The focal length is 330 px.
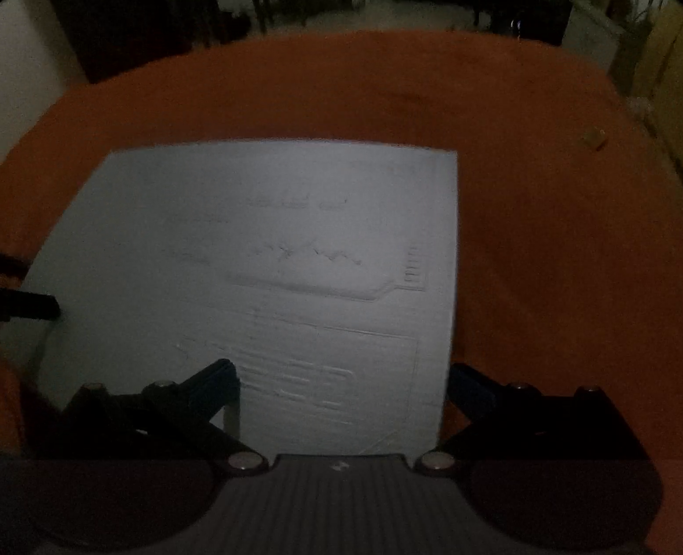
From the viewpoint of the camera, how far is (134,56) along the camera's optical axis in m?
1.15

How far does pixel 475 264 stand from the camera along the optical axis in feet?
1.12

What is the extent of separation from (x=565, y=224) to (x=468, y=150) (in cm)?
17.6

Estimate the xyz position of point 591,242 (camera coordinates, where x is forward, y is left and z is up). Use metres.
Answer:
(0.339, -0.330, 0.050)

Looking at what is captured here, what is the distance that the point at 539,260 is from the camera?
33.5 centimetres

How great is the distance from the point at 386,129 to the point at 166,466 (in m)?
0.50

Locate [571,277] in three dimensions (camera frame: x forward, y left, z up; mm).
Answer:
(319, -271, 2)

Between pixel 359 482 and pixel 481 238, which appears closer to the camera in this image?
pixel 359 482

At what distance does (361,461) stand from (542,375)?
301 mm

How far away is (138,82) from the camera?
2.461 ft

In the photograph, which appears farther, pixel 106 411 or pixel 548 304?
pixel 548 304

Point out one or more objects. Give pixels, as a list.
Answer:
- sheet [256,265]

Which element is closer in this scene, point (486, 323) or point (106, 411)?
point (106, 411)

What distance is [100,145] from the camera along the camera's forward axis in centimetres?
58.8

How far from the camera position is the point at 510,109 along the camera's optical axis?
18.98 inches

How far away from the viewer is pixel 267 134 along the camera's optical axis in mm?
487

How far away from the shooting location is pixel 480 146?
435 millimetres

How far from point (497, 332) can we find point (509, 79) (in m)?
0.57
